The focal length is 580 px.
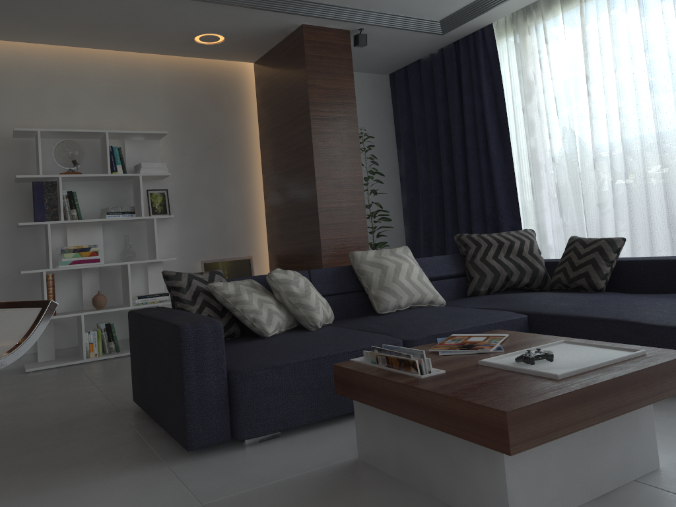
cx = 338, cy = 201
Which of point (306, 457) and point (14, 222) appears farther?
point (14, 222)

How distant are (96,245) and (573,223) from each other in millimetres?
3795

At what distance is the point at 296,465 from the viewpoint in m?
2.03

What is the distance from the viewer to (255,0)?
13.8 ft

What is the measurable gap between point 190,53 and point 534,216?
11.0 feet

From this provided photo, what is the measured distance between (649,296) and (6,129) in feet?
15.4

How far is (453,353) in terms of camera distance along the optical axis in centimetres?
200

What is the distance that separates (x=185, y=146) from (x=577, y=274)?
3.50 meters

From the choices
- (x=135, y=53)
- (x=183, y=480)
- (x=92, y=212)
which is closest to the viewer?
(x=183, y=480)

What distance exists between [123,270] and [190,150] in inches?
48.7

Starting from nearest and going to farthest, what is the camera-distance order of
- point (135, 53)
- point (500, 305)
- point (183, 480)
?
point (183, 480) < point (500, 305) < point (135, 53)

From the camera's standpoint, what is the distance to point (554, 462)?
1535 mm

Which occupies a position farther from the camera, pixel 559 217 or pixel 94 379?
pixel 559 217

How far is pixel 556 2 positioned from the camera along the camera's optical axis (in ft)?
15.3

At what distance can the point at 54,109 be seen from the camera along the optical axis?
4.82 meters

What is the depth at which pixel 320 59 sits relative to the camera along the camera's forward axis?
189 inches

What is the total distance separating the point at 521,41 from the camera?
496cm

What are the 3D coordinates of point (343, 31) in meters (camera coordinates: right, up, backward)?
(0.05, 1.44, -4.95)

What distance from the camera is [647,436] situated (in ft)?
5.72

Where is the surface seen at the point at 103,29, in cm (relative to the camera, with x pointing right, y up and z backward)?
(-182, 133, -452)

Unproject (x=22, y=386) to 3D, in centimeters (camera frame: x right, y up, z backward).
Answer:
(-205, -120, -380)

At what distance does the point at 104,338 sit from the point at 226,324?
2.16 meters
